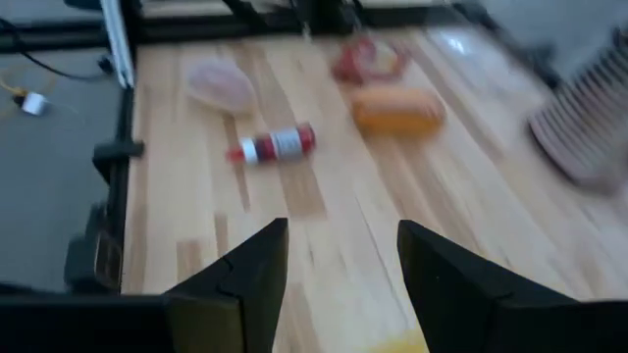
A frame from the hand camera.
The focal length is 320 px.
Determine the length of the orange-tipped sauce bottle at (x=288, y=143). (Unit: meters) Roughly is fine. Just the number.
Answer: 0.12
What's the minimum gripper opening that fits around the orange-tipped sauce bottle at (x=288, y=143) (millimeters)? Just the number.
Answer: 36
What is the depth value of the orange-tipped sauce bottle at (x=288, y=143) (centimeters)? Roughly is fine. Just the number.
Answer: 42
